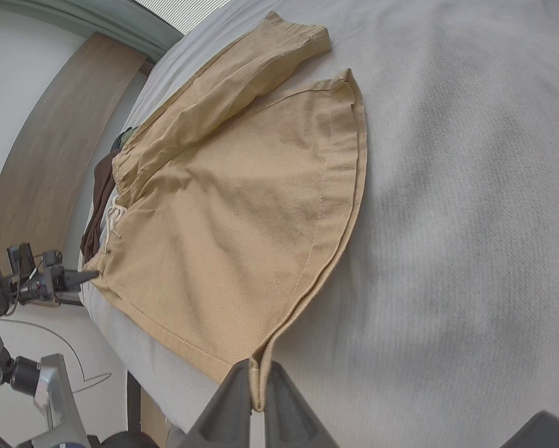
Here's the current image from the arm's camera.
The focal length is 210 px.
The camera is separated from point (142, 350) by 22.2 cm.
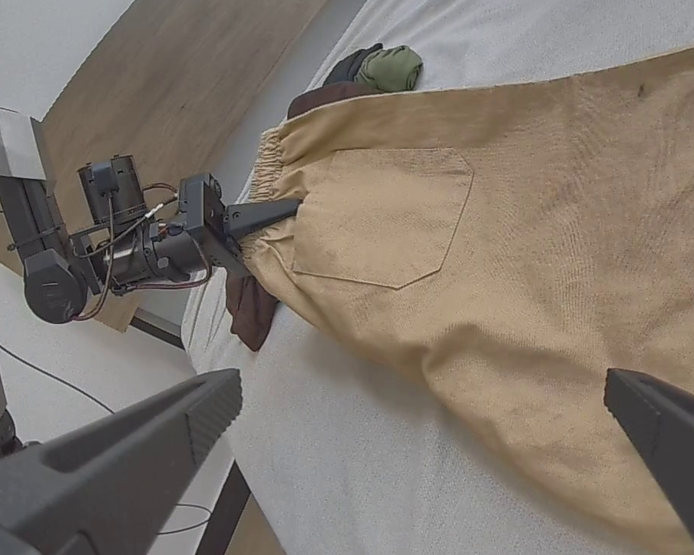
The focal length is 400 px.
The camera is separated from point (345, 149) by 34.4 cm.
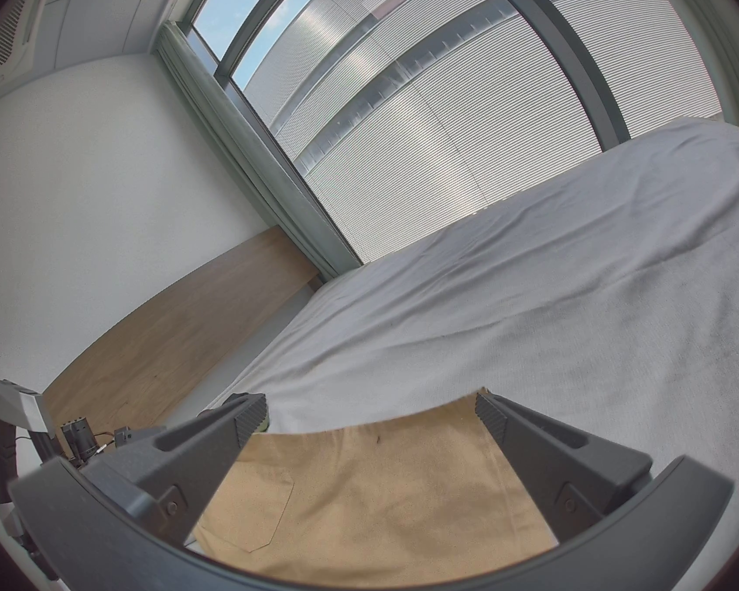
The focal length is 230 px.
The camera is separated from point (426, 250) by 77.4 cm.
